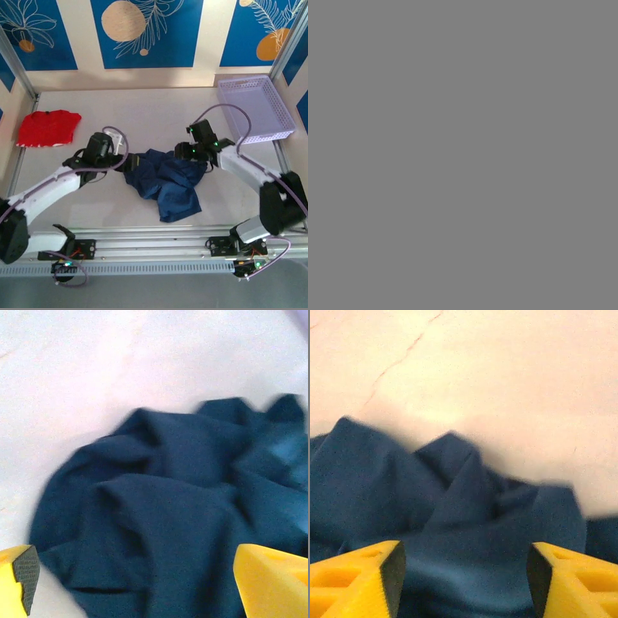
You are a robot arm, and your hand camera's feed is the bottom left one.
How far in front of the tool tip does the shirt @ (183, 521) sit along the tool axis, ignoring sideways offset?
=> About 6.4 cm.
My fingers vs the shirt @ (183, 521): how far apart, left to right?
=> 3.2 cm right.
